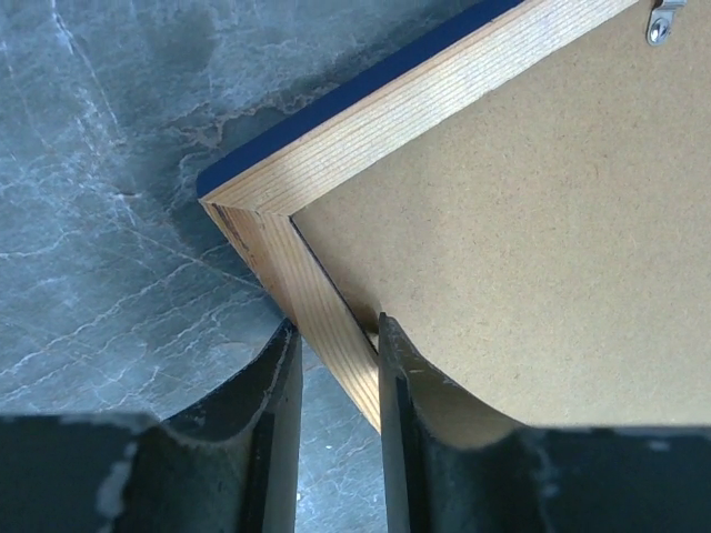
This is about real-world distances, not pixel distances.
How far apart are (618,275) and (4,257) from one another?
7.82 inches

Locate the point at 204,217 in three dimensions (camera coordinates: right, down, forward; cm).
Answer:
(-4.1, -1.3, 13.0)

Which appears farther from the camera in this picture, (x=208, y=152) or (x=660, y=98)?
(x=660, y=98)

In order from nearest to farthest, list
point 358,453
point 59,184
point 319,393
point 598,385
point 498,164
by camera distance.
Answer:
point 319,393, point 59,184, point 498,164, point 358,453, point 598,385

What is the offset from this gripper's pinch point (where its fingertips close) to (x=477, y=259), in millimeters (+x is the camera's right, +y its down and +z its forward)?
(44, -21, 10)

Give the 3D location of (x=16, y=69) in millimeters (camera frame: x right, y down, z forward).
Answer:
(-73, -43, 102)

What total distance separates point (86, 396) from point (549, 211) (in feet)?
0.518

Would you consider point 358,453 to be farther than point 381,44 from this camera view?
Yes

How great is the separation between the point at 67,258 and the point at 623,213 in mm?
176

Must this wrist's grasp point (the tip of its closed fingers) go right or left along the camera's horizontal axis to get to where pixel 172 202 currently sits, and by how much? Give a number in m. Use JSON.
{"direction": "left", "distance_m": 0.044}

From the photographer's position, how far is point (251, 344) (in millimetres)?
154

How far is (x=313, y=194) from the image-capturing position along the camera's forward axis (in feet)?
0.408

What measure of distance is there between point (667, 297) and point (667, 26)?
4.19 inches

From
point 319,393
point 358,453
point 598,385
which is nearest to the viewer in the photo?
point 319,393

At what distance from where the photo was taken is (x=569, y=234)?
16.6 cm

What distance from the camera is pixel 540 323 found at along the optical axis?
0.181m

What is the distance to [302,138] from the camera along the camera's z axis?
11.7 centimetres

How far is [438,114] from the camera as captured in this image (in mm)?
125

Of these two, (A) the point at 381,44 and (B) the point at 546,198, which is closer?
(A) the point at 381,44

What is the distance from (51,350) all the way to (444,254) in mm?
120

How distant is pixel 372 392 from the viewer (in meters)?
0.089

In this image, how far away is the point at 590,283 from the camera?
180 millimetres

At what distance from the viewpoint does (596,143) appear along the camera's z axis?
152 mm

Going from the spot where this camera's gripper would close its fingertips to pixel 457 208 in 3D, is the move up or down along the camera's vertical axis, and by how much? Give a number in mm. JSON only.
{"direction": "up", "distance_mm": 37}

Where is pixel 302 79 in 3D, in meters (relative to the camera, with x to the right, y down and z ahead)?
(-0.013, -0.047, 0.121)

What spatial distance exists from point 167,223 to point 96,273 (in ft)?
0.078

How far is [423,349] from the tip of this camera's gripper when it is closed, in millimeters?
36
